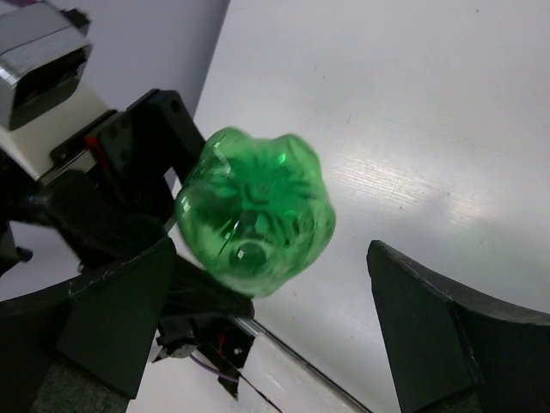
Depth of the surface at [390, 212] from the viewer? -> 471 mm
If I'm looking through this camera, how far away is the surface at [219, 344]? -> 634 mm
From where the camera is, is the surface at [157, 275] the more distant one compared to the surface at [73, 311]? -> yes
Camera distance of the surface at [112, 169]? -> 187 mm
